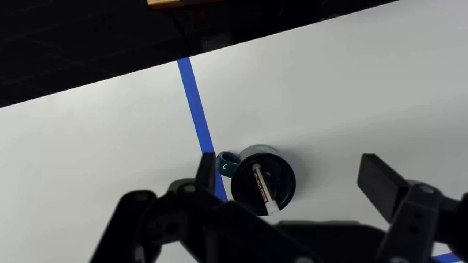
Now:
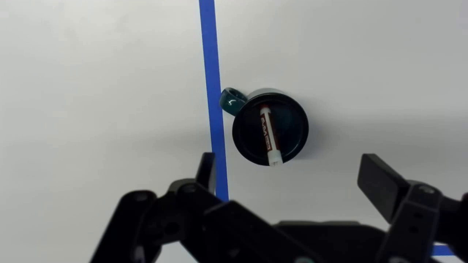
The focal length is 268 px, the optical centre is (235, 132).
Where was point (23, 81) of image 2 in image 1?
[43, 178]
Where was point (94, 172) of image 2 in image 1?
hidden
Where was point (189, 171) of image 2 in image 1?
hidden
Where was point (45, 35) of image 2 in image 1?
[59, 137]
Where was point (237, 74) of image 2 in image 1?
[227, 138]
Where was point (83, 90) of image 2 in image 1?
[96, 176]
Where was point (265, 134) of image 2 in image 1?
[260, 188]
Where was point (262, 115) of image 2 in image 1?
[254, 171]
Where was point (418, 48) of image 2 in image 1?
[371, 90]
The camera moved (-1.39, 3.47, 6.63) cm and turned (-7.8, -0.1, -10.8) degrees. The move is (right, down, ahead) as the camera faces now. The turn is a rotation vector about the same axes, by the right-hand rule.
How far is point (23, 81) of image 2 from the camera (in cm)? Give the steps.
In image 1: (43, 178)
Lens distortion: small
With the camera's turn undone = (43, 178) rotated by (7.8, 0.1, 10.8) degrees = (43, 105)
Parallax in y = 105 - 81 = 24 px
Pixels from centre = 105 - 132 = -27 px
Depth = (focal length × move down - pixels from centre × move ahead) / parallax = (268 × 3.47 - (-27) × 6.63) / 24 = (929.96 - (-179.01)) / 24 = 1108.97 / 24 = 46.2 cm
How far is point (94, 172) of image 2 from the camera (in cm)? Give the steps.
In image 1: hidden, so can't triangulate
Estimated depth ≈ 49.8 cm
